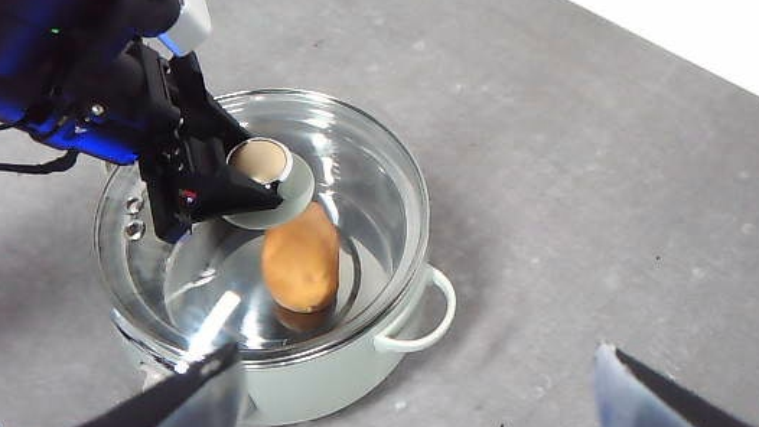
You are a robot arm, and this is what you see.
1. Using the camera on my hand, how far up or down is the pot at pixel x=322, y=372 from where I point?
Moving 0.18 m down aligns it.
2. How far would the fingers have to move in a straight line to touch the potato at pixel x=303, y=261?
About 0.37 m from the potato at pixel x=303, y=261.
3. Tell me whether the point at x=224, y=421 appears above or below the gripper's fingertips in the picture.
In the picture, the point at x=224, y=421 is below the gripper's fingertips.
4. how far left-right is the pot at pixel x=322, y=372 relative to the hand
Maybe 0.07 m left.
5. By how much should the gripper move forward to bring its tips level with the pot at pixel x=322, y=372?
Close to 0.27 m.
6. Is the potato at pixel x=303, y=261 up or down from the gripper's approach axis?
Move down.
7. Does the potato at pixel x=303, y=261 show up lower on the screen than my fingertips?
No.
